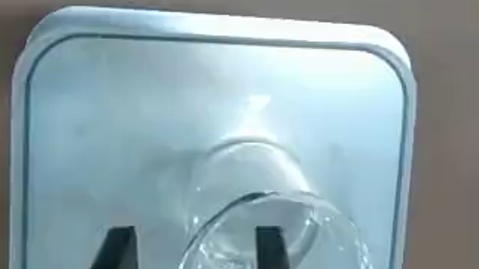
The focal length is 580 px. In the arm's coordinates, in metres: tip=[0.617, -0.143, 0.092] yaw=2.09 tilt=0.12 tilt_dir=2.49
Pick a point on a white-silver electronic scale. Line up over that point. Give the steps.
White-silver electronic scale: at (67, 137)
Going straight down, the gripper lands at: (191, 191)
Offset right in the image ≈ -0.043 m
Offset up in the image ≈ 0.022 m
Image right, in the arm's axes = (cos(yaw), sin(yaw)) = (cos(2.09), sin(2.09)) = (-0.496, 0.868)
Image up, in the arm's axes = (-sin(yaw), cos(yaw)) = (-0.868, -0.496)
Move = offset right × image right + offset up × image up = -0.043 × (-0.496, 0.868) + 0.022 × (-0.868, -0.496) = (0.002, -0.048) m
Goal = tip + move = (0.617, -0.143) + (0.002, -0.048) = (0.619, -0.191) m
Length of the move = √(0.002² + (-0.048)²) = 0.048 m
Lined up before the move (within 0.02 m)? 0.048 ≥ 0.02, so no
